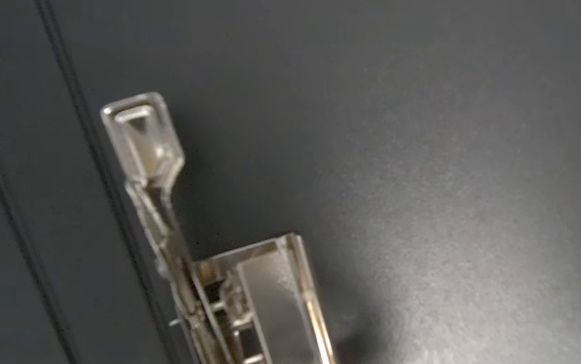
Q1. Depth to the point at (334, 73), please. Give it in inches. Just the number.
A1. 4.1

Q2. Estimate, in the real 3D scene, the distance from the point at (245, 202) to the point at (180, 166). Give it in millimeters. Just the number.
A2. 15

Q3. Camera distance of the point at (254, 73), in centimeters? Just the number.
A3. 10.3

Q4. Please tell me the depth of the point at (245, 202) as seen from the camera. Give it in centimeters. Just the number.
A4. 10.7

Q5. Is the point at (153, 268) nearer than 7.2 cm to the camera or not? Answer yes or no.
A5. No

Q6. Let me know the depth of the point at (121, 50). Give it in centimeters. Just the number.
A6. 10.2

